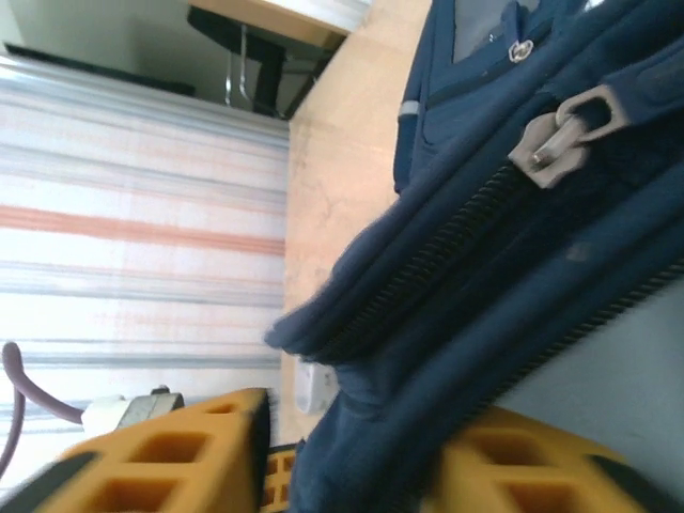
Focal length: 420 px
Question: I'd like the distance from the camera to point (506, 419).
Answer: 74 millimetres

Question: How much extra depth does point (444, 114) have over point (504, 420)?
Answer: 218 millimetres

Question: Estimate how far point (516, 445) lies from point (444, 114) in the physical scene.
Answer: 259 millimetres

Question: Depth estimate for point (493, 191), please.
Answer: 74 millimetres

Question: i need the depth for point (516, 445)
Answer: 71 millimetres

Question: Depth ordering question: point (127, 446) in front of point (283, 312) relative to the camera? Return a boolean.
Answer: True

